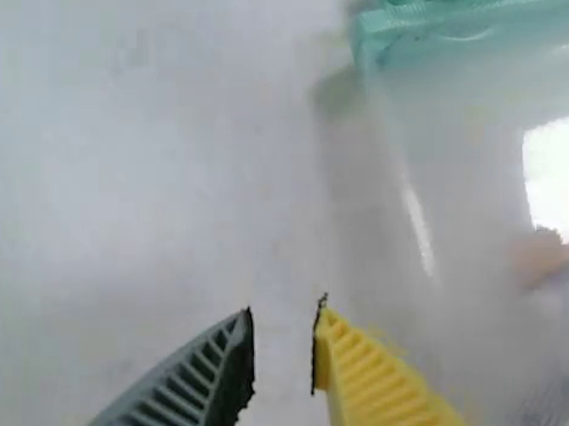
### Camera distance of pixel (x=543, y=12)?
22.1 cm.

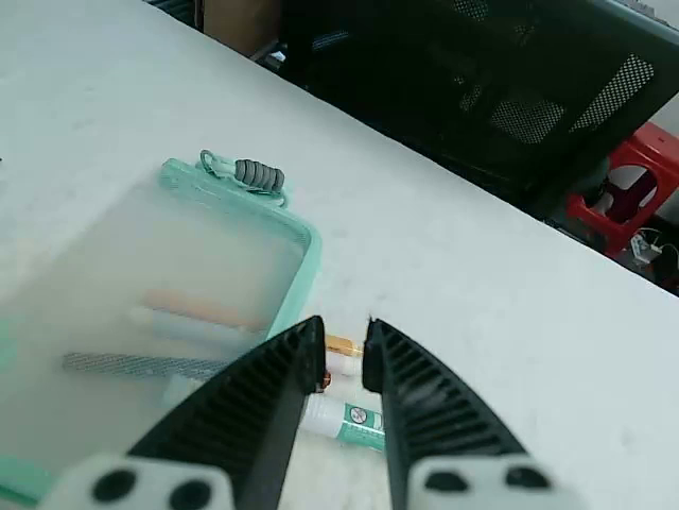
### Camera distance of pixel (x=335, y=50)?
65.3 cm.

